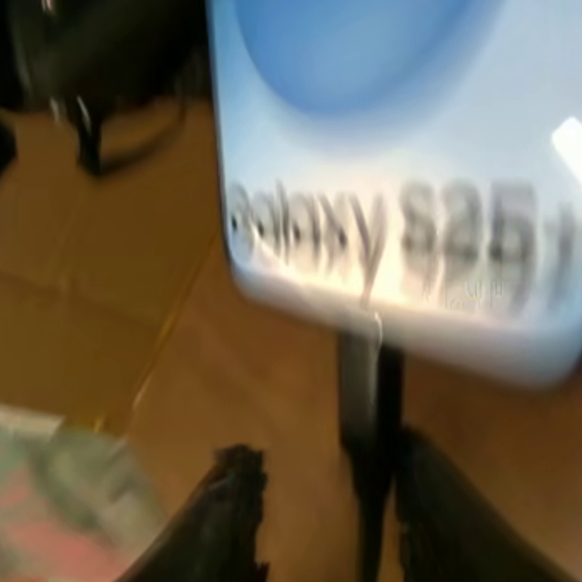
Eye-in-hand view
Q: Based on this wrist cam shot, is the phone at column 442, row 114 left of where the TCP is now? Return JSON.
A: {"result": false}
